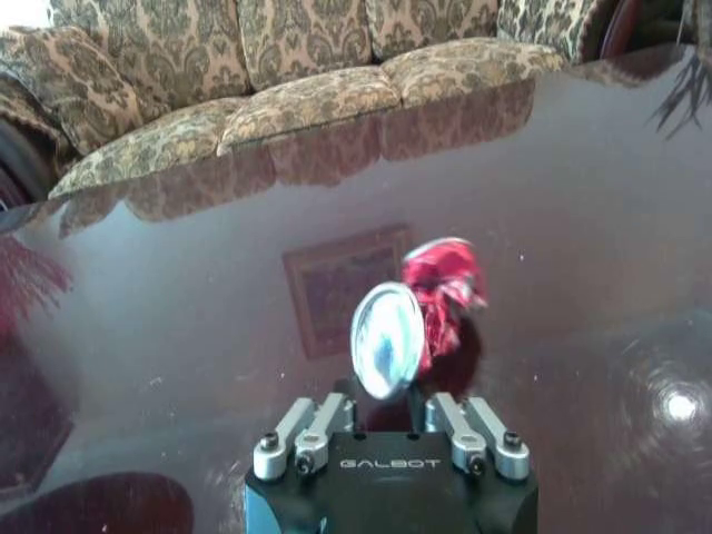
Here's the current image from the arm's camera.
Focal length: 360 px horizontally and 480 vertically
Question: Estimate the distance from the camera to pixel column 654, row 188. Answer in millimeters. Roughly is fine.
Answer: 364mm

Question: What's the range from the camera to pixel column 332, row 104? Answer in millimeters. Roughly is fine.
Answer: 1062mm

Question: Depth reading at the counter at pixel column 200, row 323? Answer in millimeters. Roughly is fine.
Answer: 342mm

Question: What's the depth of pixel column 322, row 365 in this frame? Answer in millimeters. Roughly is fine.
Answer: 272mm

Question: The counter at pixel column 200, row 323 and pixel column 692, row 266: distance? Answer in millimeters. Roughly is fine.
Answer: 413mm

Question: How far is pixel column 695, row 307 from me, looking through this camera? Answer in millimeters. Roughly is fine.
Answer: 246mm

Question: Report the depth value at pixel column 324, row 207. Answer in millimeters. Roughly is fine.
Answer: 476mm

